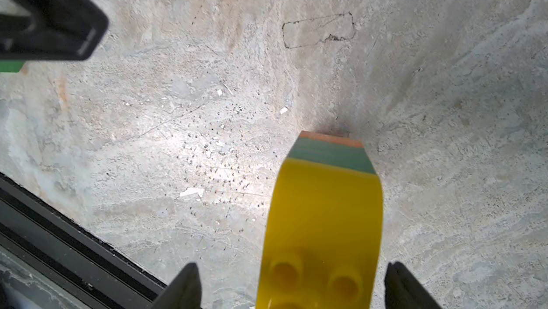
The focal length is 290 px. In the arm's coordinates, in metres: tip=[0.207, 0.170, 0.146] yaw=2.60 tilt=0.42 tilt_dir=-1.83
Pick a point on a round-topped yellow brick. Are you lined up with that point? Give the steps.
Round-topped yellow brick: at (321, 240)
Spot straight below the gripper: (289, 281)
Error right in the image ≈ 0.010 m
Error up in the image ≈ 0.018 m
Image right, in the arm's axes = (cos(yaw), sin(yaw)) = (cos(2.60), sin(2.60)) = (-0.857, 0.516)
Image up, in the arm's axes = (-sin(yaw), cos(yaw)) = (-0.516, -0.857)
Move = error right · image right + error up · image up = 0.010 · (-0.857, 0.516) + 0.018 · (-0.516, -0.857) = (-0.018, -0.010) m
Goal = tip + move = (0.207, 0.170) + (-0.018, -0.010) = (0.189, 0.160) m
Distance to move = √((-0.018)² + (-0.010)²) = 0.021 m
Lined up (within 0.02 m)? 0.021 ≥ 0.02, so no
